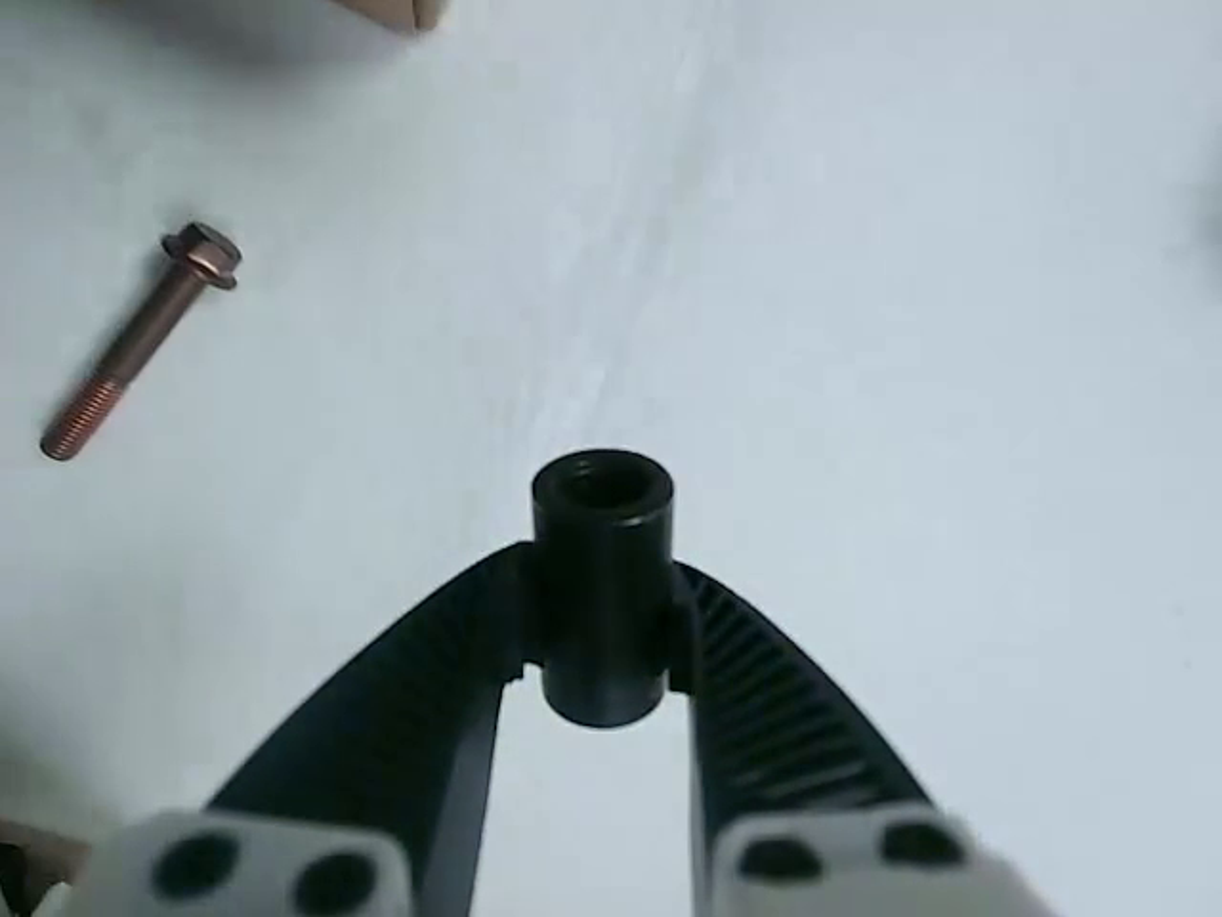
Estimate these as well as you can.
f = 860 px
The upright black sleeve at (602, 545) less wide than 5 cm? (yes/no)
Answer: yes
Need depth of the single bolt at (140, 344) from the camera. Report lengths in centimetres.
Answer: 22.1 cm
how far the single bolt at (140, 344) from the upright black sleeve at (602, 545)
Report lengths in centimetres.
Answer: 16.7 cm
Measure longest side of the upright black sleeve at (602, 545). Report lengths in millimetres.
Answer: 42 mm
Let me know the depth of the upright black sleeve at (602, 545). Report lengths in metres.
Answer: 0.113 m
